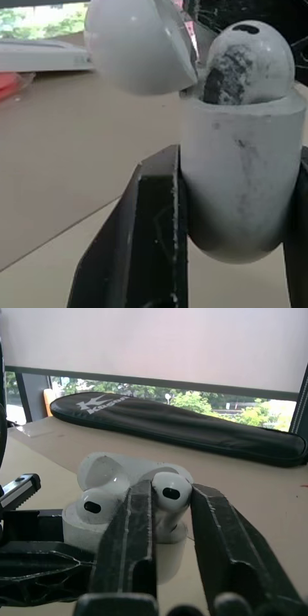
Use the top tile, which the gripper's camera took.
The seated earbud @ (249, 62) width?
1.3 cm
